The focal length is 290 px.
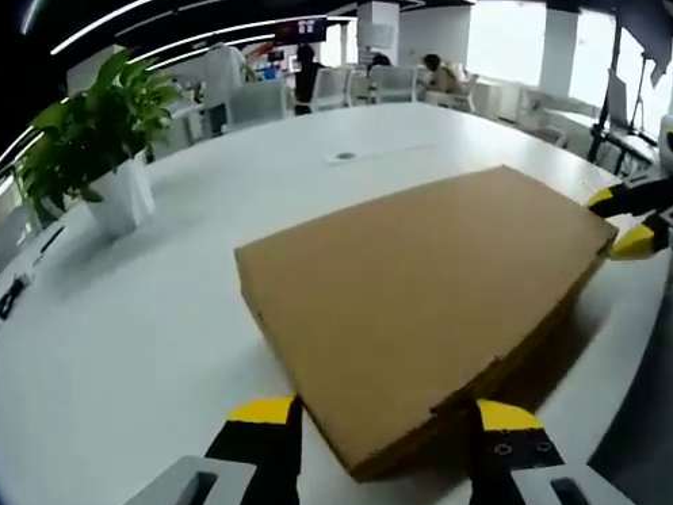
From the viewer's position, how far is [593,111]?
2.414 meters

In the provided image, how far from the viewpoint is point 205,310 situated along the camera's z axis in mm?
277

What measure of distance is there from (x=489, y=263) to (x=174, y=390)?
268 millimetres

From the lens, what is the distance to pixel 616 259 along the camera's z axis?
0.154 metres

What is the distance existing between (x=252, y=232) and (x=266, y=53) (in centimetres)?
672.8

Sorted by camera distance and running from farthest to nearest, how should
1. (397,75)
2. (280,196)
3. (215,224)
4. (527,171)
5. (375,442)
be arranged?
(397,75)
(527,171)
(280,196)
(215,224)
(375,442)

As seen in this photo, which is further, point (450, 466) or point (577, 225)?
point (577, 225)

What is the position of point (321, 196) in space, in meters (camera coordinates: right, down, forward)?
(-0.025, -0.086, 0.443)

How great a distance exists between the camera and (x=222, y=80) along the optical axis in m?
2.093

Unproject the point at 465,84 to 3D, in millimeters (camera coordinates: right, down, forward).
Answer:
(1483, -2132, 2854)

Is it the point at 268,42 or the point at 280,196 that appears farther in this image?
the point at 268,42

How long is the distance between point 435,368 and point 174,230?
1.485ft

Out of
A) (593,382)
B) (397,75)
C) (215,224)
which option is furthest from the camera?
(397,75)

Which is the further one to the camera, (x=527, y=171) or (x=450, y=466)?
(x=527, y=171)

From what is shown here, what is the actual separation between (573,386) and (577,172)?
2.092ft

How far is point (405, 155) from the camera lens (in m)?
0.578

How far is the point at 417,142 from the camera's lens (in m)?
0.646

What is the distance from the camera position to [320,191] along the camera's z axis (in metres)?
0.460

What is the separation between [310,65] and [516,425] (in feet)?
9.239

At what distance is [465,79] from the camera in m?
3.019

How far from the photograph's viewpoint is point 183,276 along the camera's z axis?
325 millimetres

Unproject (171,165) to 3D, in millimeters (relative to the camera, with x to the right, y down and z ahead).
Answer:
(-520, -267, 753)

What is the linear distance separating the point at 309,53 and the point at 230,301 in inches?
109.50
